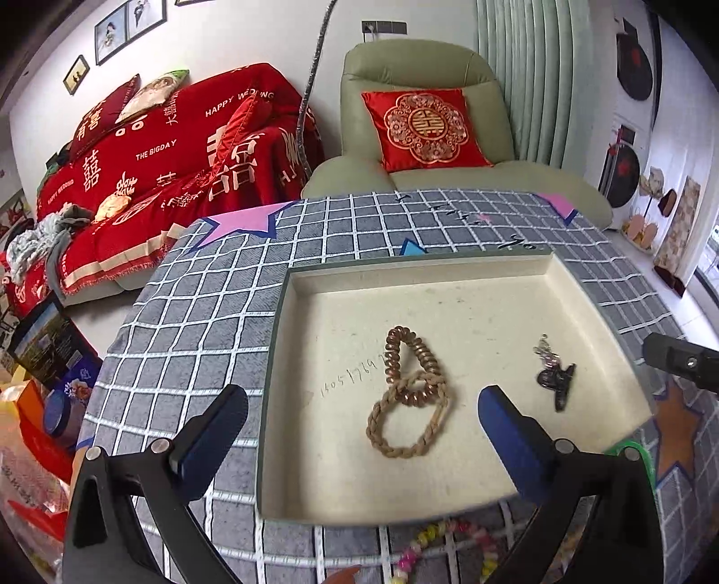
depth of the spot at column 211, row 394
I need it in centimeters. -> 19.7 cm
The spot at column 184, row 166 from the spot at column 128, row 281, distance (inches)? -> 26.0 in
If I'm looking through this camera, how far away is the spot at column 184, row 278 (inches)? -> 12.1 in
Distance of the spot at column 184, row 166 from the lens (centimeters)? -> 109.5 cm
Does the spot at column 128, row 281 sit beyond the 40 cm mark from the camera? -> yes
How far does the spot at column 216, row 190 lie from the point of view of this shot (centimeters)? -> 72.5 cm
